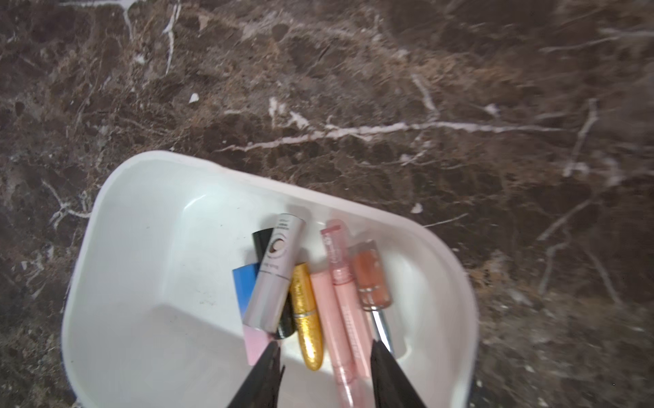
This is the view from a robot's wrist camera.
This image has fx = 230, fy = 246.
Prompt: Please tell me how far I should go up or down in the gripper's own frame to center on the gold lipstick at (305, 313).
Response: The gripper should go 5.7 cm down.

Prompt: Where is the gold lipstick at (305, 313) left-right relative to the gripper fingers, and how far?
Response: About 1.6 cm left.

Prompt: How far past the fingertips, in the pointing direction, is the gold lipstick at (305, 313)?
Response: Roughly 5.7 cm ahead of the tips.

